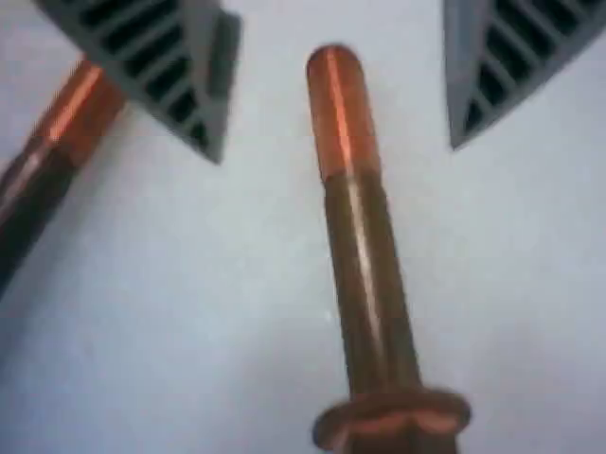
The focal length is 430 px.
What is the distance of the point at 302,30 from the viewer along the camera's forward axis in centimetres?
13.3

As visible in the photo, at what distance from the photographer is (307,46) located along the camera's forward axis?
0.14 meters

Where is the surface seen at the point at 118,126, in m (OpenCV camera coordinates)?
(-0.063, -0.035, 0.148)

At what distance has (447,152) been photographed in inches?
6.00

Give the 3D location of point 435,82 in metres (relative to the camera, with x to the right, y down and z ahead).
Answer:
(0.043, -0.047, 0.141)

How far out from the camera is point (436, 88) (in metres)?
0.14

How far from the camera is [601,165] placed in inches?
6.05

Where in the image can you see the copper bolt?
[365,274]

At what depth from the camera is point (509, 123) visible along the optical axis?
0.482 feet

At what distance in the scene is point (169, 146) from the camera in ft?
0.50

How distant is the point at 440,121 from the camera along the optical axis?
0.483 feet
